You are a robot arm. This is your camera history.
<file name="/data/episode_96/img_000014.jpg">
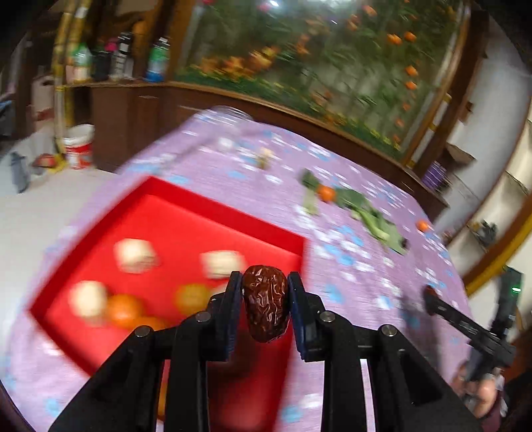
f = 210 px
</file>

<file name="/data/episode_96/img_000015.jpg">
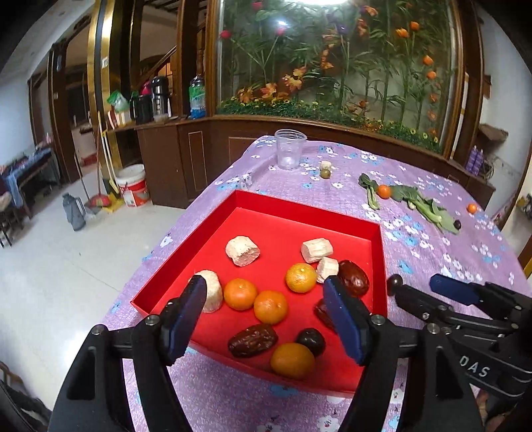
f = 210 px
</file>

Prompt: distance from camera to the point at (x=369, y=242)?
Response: about 28.4 cm

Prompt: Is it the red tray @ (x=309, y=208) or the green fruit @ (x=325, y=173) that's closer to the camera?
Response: the red tray

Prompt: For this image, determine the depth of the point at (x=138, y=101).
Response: about 109.4 cm

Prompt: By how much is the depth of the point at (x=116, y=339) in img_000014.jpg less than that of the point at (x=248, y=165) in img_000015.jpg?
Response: 33.9 cm

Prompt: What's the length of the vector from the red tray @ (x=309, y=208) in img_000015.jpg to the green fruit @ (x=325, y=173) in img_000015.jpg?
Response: about 19.0 cm

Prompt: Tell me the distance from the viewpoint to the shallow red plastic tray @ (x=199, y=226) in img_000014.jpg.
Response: about 25.0 cm

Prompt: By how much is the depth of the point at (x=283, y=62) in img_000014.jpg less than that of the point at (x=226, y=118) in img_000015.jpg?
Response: 28.9 cm

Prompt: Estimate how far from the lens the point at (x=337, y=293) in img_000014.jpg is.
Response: about 24.3 cm

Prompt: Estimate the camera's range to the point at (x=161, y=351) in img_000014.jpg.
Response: about 6.0 cm

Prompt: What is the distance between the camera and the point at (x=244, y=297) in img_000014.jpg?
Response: about 10.7 cm

